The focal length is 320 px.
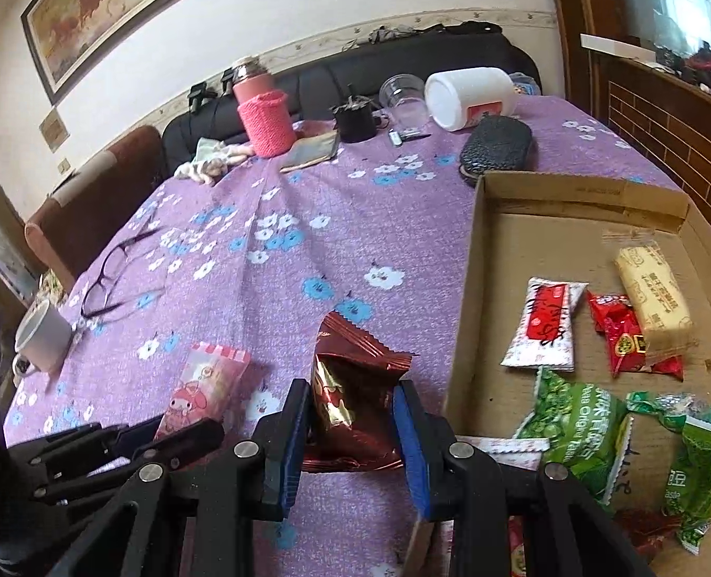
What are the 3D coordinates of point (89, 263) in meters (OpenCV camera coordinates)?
(-1.182, -0.130, 1.073)

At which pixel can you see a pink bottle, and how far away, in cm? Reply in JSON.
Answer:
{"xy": [263, 116], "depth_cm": 45.7}

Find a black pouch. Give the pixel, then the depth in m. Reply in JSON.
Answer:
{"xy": [496, 146], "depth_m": 0.268}

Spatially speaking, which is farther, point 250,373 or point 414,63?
point 414,63

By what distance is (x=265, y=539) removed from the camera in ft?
0.400

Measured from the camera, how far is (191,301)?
10.89 inches

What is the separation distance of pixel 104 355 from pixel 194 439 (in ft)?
0.743

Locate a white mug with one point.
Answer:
(41, 336)

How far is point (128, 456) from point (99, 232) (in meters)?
1.487

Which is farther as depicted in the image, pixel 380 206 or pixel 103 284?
pixel 103 284

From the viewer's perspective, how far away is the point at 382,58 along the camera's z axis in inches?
44.45

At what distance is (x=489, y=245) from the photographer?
0.222 m

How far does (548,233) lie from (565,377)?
4.89 inches

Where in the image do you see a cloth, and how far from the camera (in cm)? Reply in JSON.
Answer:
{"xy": [207, 165], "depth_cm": 50.0}

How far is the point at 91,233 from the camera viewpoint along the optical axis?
3.531 feet

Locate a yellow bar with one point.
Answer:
[653, 299]

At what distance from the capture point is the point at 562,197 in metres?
0.214

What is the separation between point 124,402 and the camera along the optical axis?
0.687 feet

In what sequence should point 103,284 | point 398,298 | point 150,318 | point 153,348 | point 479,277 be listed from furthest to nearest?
1. point 103,284
2. point 150,318
3. point 153,348
4. point 398,298
5. point 479,277

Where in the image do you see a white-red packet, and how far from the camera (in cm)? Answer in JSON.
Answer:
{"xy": [545, 330], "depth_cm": 14.5}

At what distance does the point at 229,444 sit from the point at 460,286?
7.00 inches

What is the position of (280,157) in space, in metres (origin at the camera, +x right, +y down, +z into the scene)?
(-0.122, -0.217, 0.491)

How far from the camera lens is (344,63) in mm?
1171
